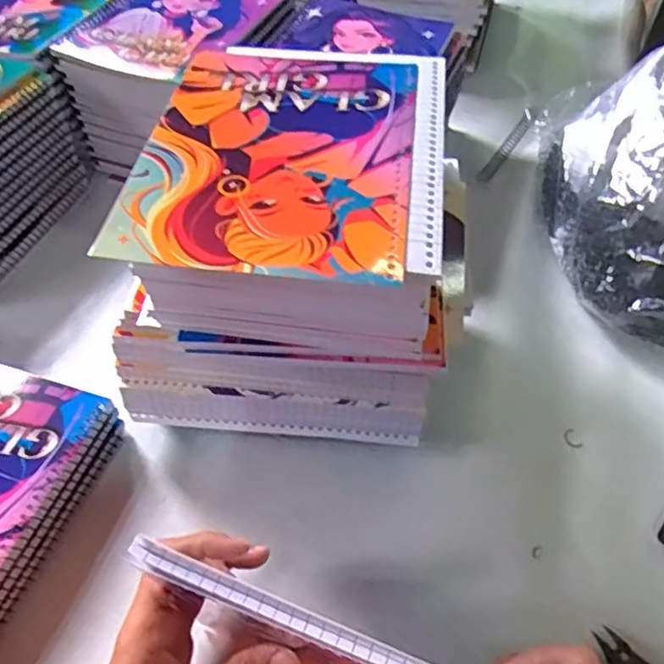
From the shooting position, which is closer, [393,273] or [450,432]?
[393,273]

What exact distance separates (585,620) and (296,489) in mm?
189

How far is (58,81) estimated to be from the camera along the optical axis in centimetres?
55.3

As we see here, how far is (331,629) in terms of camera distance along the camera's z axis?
0.748 ft

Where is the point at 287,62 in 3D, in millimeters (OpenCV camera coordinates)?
(-29, -175, 400)

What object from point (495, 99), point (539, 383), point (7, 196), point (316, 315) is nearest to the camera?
point (316, 315)

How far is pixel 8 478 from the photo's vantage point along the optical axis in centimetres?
38.1

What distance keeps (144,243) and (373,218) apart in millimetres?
112

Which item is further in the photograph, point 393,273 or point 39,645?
point 39,645

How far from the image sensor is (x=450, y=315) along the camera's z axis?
1.208ft

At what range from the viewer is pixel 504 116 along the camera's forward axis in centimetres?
70.2

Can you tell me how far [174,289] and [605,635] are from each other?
30.7 cm

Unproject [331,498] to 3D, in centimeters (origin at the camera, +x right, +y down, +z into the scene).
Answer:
(0.0, 10.9, 40.4)

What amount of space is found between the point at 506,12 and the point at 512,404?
0.622m

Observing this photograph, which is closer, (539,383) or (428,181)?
(428,181)

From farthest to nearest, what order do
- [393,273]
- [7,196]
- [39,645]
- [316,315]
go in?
[7,196] > [39,645] > [316,315] > [393,273]

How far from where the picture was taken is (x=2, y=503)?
0.369 m

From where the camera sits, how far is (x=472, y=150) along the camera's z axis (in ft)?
2.055

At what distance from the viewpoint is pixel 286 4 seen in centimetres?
61.7

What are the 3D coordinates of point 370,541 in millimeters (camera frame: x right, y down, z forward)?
(24, 132, 388)

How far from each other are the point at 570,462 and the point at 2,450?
0.375 metres

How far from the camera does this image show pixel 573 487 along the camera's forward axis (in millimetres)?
413

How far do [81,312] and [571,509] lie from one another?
0.397 meters
